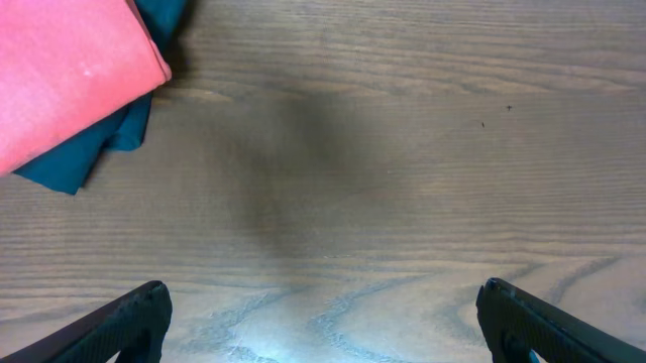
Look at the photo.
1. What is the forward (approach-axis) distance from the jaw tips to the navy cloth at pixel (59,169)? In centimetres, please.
about 16.2 centimeters
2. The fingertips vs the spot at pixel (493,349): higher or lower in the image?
higher
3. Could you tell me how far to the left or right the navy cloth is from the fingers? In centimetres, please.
left by 20.8 centimeters
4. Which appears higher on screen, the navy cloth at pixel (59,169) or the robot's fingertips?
the navy cloth at pixel (59,169)
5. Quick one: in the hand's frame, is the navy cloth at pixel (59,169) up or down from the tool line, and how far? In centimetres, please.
down by 3.1 centimeters
